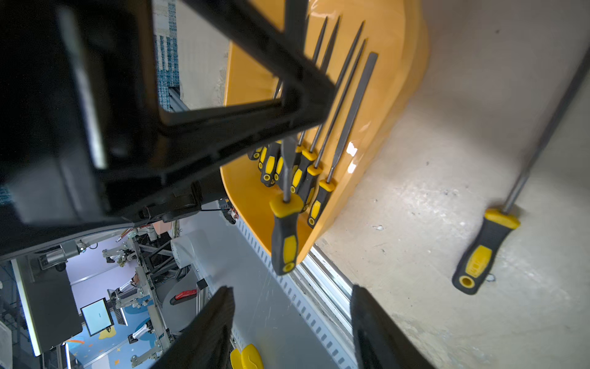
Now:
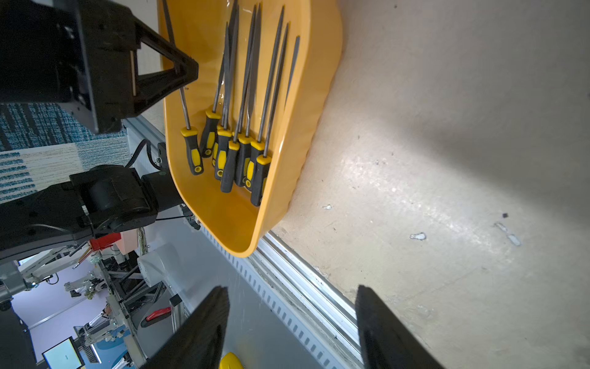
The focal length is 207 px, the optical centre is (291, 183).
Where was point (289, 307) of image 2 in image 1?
[319, 316]
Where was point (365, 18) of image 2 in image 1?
[455, 41]
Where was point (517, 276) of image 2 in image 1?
out of view
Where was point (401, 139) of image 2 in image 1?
[481, 173]
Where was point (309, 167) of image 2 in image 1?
[363, 185]
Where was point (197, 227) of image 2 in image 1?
[232, 221]
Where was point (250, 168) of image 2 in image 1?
[297, 176]
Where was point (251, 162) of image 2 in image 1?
[299, 170]
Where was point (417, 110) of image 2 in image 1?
[506, 145]
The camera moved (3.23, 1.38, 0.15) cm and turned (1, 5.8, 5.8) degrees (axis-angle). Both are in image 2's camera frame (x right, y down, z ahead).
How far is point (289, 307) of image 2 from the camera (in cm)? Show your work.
Match in image 1: (319, 316)
Lens distortion: small, but non-square pixels can throw off triangulation
Depth ~ 29.7 cm
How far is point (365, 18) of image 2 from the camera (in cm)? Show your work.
Match in image 1: (455, 41)
Lens distortion: small, but non-square pixels can throw off triangulation
Depth ~ 14.4 cm
